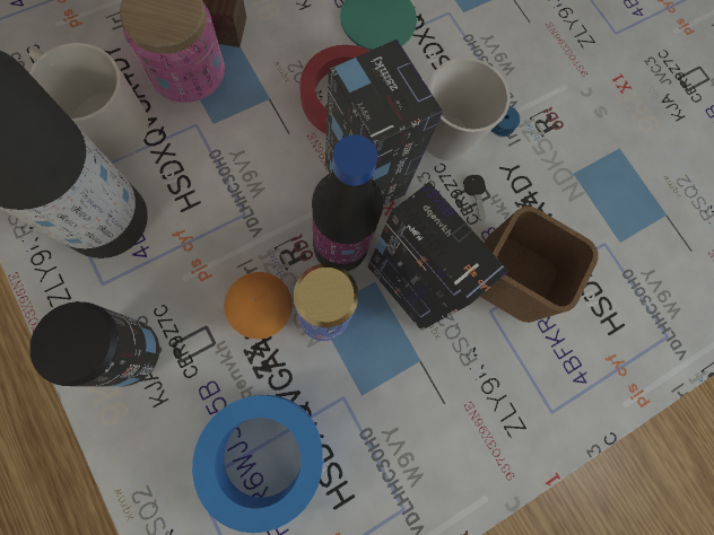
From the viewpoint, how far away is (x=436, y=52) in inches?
25.00

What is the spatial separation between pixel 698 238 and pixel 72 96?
28.55 inches

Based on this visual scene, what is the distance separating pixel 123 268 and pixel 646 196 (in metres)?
0.597

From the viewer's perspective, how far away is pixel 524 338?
0.564 metres

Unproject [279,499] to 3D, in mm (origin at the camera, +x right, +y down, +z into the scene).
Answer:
(-69, 207, 474)

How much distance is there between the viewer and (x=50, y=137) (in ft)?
1.178

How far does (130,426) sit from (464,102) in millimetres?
488

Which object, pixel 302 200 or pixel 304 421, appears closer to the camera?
pixel 304 421

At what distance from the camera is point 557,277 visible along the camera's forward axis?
571 millimetres

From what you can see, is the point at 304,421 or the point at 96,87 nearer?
the point at 304,421

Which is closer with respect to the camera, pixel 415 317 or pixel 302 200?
pixel 415 317

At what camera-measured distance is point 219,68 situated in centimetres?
58.0

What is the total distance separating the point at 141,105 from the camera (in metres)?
0.576

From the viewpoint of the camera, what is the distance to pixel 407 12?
2.100 feet

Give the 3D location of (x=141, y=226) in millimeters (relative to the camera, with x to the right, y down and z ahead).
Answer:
(-225, -43, 550)

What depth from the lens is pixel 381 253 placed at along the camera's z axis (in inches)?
19.15

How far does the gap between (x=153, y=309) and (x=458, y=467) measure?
350 mm
